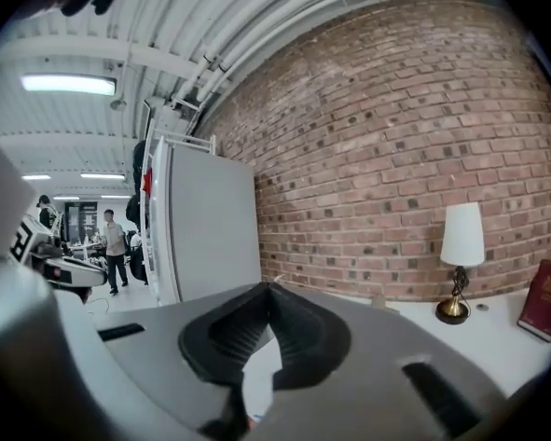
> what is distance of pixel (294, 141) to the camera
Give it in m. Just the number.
0.729
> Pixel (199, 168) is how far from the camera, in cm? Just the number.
58.1
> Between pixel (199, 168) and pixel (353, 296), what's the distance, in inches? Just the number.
37.2
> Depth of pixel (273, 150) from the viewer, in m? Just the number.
0.826
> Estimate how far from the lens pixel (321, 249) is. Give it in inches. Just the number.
26.8
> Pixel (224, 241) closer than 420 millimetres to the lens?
no
